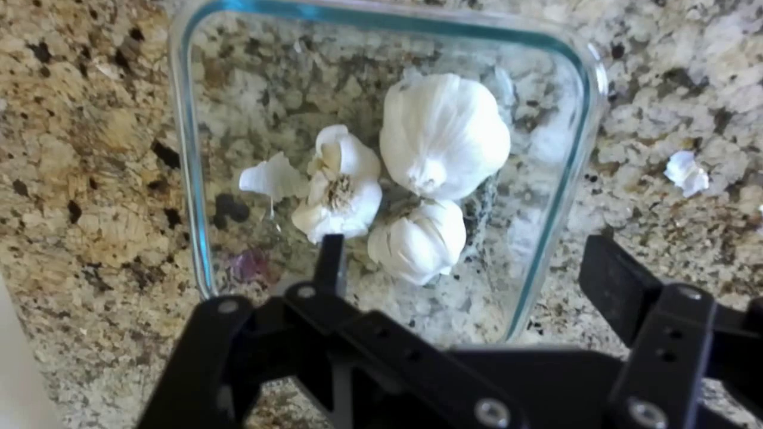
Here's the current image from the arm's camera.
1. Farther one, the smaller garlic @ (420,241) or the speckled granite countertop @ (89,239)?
speckled granite countertop
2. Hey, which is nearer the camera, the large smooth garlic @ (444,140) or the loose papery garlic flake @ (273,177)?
large smooth garlic
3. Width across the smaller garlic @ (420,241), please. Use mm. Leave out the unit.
50
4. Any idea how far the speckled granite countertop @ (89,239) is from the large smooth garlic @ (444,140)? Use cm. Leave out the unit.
25.5
